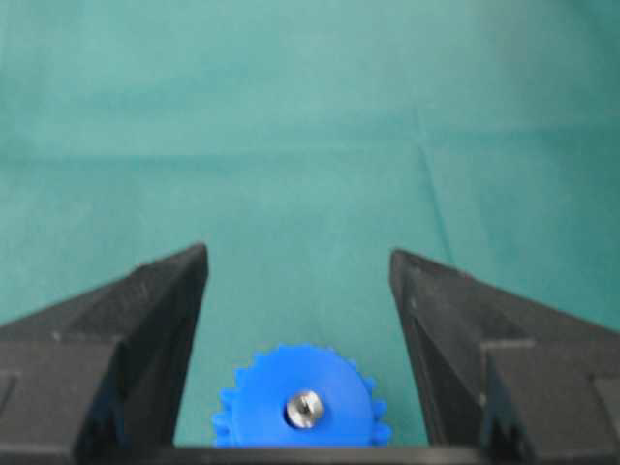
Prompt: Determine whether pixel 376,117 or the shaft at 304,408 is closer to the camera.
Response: the shaft at 304,408

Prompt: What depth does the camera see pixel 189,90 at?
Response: 36.3 centimeters

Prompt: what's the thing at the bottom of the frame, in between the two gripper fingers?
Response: a blue gear-like toothed disc

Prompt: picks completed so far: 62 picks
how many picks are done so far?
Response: 62 picks have been completed so far.

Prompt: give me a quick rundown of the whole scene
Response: Two dark gripper fingers come in from the lower left and lower right over a green, creased cloth-like surface. Between them at the bottom is a blue toothed disc with a small shiny metal piece in its middle. The rest of the surface looks clear.

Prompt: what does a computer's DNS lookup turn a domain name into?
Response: an IP address

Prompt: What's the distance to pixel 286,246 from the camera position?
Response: 30.5 centimeters

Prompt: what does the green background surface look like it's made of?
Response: creased fabric, like a cloth

